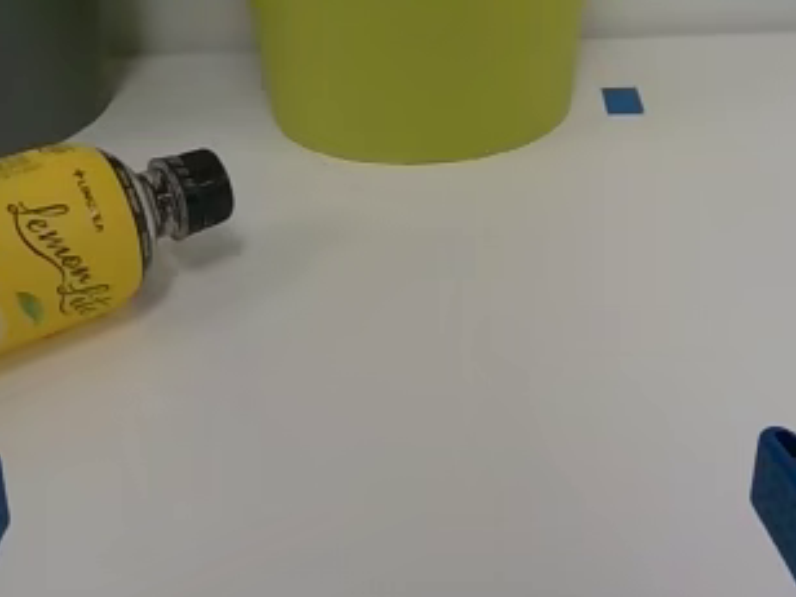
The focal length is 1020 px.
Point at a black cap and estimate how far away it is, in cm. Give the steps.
Pixel: (205, 187)
Edge pixels: (180, 155), (218, 223)
Size in the image = √((218 − 180)² + (223 − 155)²) = 78 px
Actual size ≈ 2.9 cm
Depth = focal length × actual size ÷ size in the image = 1020 × 2.9 ÷ 78 = 37.9 cm
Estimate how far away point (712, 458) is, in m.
0.288
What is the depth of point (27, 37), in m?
0.501
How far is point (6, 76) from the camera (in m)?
0.499
